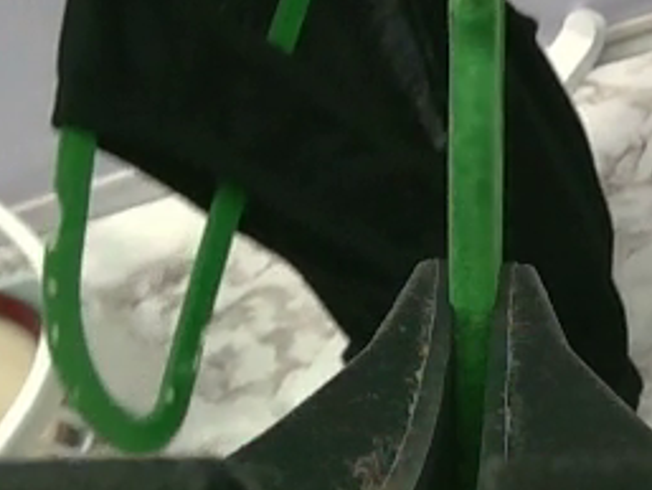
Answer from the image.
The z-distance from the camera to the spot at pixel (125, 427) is 31.7 centimeters.
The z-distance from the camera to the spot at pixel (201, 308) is 34.7 centimeters.
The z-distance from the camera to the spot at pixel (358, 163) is 41.1 centimeters.
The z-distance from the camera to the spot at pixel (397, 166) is 43.2 centimeters.
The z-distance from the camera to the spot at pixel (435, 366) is 10.4 centimeters.
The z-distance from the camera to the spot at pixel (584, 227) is 54.4 centimeters.
